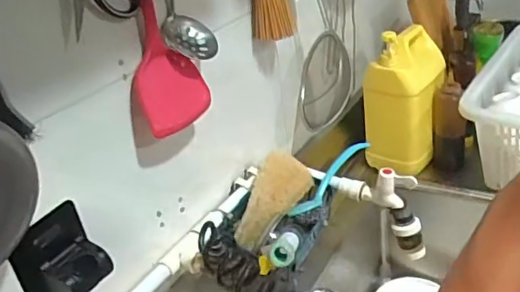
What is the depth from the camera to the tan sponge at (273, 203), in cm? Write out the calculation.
Opposite edges: (301, 162), (236, 242)
Physical span parallel to the image plane ≈ 15.7 cm
Span in the image = √((301 − 236)² + (242 − 162)²) = 103 px
Focal length ≈ 510 px
Distance from the camera = focal length × physical span ÷ span in the image = 510 × 15.7 ÷ 103 = 77.7 cm
